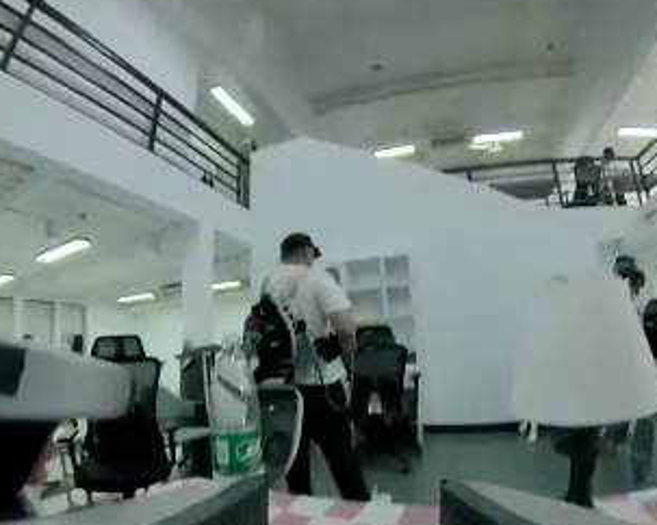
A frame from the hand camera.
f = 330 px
Give me the depth of point (202, 274). Measure in feet. Reply in plain English.
Approximately 10.0 feet.
does the camera sit more than 3 feet from point (627, 445)
Yes.
Tell me the distance from the viewpoint to point (439, 33). Measure in feet. Reply in plain English.
Around 15.1 feet.
Can you tell me which is farther away, point (573, 105) or point (421, 231)? Reply in plain English.
My answer is point (573, 105).
At what distance from the camera does point (198, 311) appear in feet? Reply in plain English.
9.6 feet.
Work out how far point (619, 228) is from the camera's viewpoint. Measure in feet. Reply in plain English.
Estimated at 12.0 feet.
